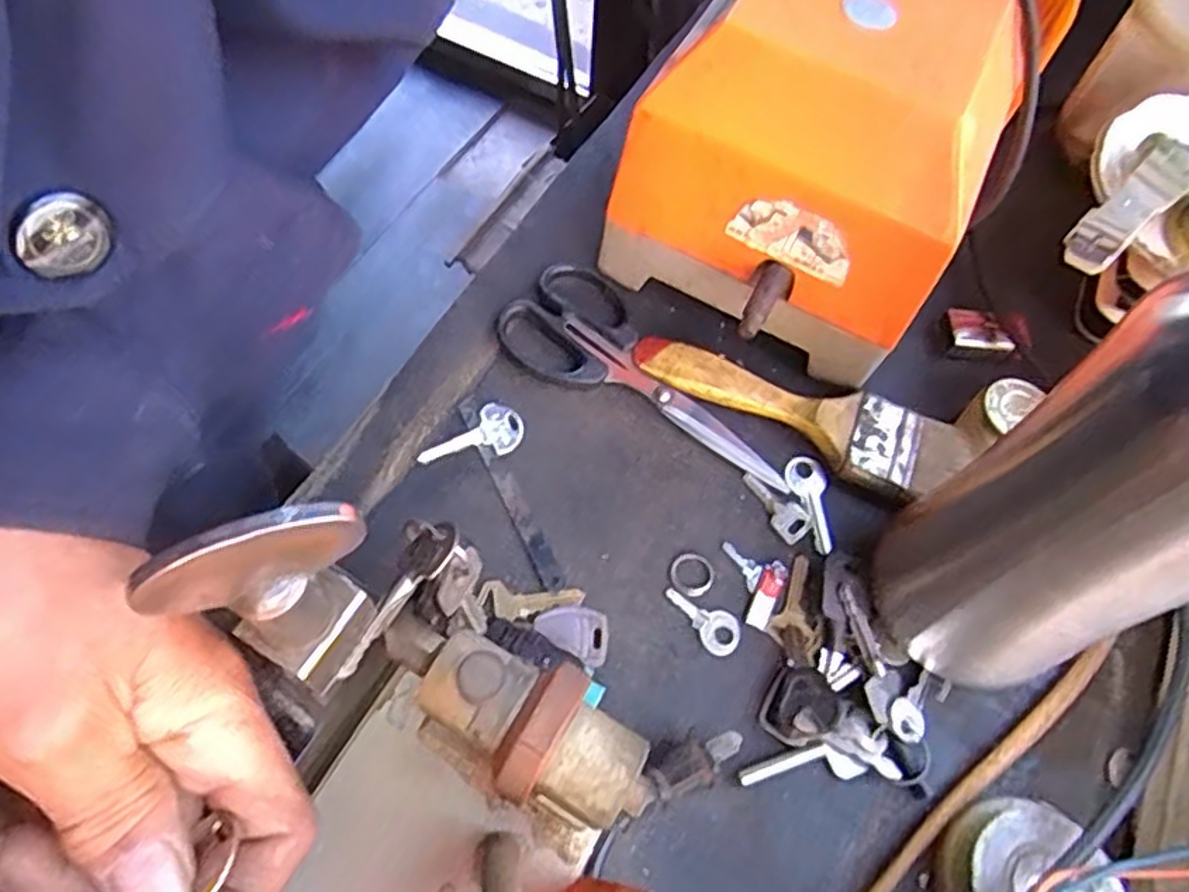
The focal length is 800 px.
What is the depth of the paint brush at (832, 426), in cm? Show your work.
Edge pixels: (634, 357), (960, 472)
Real size across the line of sight ≈ 17.7 cm
Size in pixels = √((960 - 634)² + (472 - 357)²) = 346 px
Distance from the camera = focal length · real size / size in pixels = 800 · 17.7 / 346 = 40.9 cm
